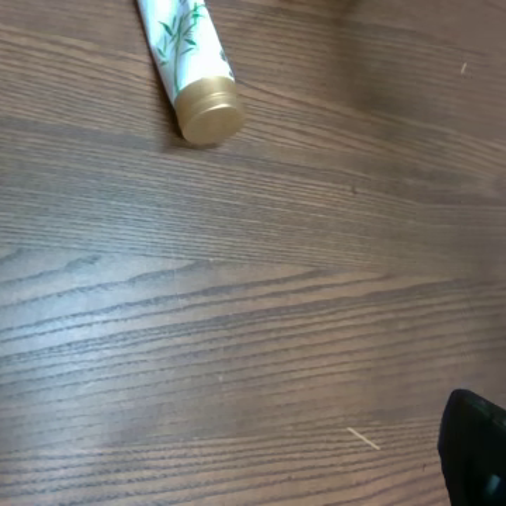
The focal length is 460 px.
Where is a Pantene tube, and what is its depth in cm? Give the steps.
Location: (183, 41)
Opposite edges: (162, 77), (224, 53)
Span in the image = sqrt((224 - 162)**2 + (77 - 53)**2) = 66 px
True span ~ 4.8 cm
Distance = focal length * true span / span in the image = 460 * 4.8 / 66 = 33.5 cm
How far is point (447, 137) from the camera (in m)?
0.473
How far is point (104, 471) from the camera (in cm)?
27.1
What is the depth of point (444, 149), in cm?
46.6
